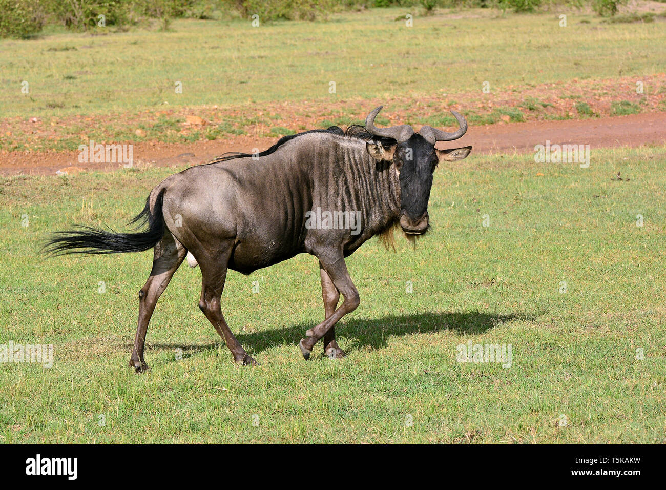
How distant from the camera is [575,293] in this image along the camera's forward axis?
9.09 metres

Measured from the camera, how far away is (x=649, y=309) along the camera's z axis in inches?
331

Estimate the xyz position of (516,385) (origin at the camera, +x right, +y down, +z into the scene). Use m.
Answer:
(1.47, 1.12, 6.41)

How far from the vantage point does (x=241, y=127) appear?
65.2 feet

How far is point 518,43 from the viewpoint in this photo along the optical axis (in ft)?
107

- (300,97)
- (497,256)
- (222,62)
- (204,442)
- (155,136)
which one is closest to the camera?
(204,442)

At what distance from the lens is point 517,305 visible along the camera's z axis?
8914 millimetres

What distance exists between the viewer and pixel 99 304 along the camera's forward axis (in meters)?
9.30

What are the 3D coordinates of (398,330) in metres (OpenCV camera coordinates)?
(0.68, 0.88, 8.24)

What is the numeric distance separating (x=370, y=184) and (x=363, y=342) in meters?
1.58

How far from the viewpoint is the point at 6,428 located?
18.8ft

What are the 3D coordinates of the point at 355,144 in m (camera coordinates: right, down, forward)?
(0.21, -0.94, 7.52)

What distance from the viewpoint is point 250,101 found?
72.8ft

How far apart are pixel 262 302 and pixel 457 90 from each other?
1551 cm

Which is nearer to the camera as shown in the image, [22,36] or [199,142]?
[199,142]

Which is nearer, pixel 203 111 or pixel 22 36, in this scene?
pixel 203 111

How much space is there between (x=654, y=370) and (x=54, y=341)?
561cm

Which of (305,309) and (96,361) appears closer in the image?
(96,361)

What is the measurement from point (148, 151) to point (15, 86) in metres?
8.61

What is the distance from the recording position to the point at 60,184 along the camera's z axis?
47.8 ft

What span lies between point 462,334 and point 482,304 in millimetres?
1177

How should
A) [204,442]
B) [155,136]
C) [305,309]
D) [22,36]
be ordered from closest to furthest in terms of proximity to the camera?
[204,442] → [305,309] → [155,136] → [22,36]

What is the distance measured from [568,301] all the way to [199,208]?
439 centimetres
